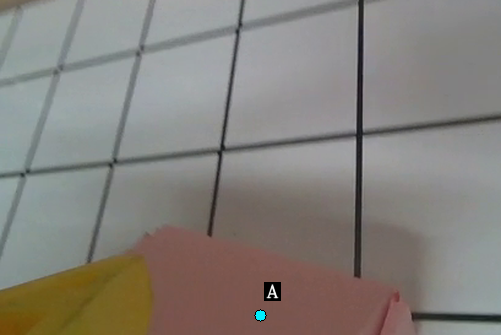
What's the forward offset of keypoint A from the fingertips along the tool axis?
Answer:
approx. 7.7 centimetres
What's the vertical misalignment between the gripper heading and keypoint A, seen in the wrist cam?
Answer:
10.5 centimetres down
